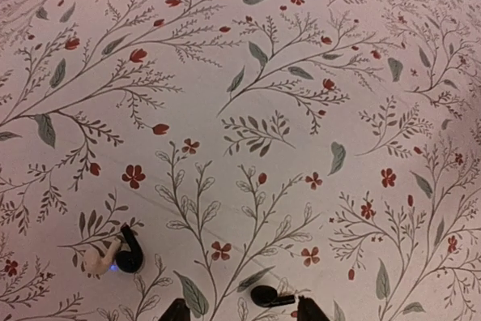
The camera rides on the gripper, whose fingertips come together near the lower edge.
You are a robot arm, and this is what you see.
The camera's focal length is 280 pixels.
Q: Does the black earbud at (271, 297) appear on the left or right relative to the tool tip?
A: right
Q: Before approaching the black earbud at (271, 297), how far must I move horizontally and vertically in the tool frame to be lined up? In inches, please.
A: 0.7 in right; 2.4 in down
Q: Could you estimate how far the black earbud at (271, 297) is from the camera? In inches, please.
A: 6.6 in
